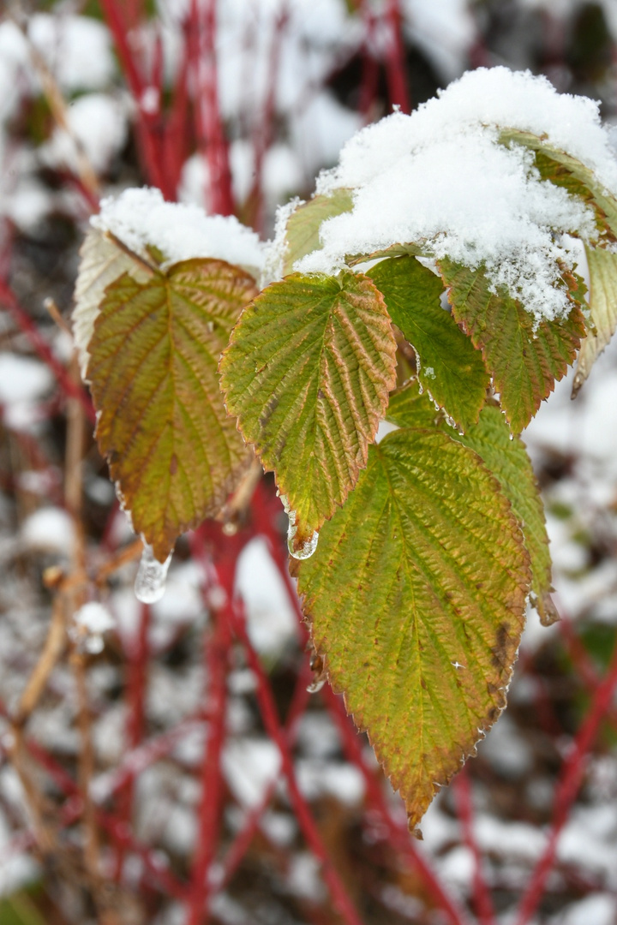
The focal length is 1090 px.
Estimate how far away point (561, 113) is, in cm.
18.7
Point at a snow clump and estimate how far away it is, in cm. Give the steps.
Position in the image: (177, 229)
Edge pixels: (102, 210), (263, 251)
Apparent size = √((263 − 102)² + (251 − 210)²) = 166 px
Real size ≈ 3.3 cm
Depth = focal length × real size / apparent size = 1090 × 3.3 / 166 = 21.7 cm
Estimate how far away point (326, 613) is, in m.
0.177
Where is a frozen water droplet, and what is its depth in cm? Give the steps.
Position in the image: (151, 576)
Edge pixels: (148, 603), (151, 546)
Apparent size = √((151 − 148)² + (603 − 546)²) = 57 px
Real size ≈ 1.2 cm
Depth = focal length × real size / apparent size = 1090 × 1.2 / 57 = 22.9 cm
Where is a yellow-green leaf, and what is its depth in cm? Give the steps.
Position in the image: (419, 604)
Edge pixels: (416, 823), (419, 429)
Apparent size = √((419 − 416)² + (823 − 429)²) = 394 px
Real size ≈ 6.3 cm
Depth = focal length × real size / apparent size = 1090 × 6.3 / 394 = 17.4 cm
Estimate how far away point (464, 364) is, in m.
0.176
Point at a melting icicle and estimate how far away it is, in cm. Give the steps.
Position in the image: (292, 533)
Edge pixels: (281, 495), (307, 557)
Apparent size = √((307 − 281)² + (557 − 495)²) = 67 px
Real size ≈ 1.1 cm
Depth = focal length × real size / apparent size = 1090 × 1.1 / 67 = 17.9 cm
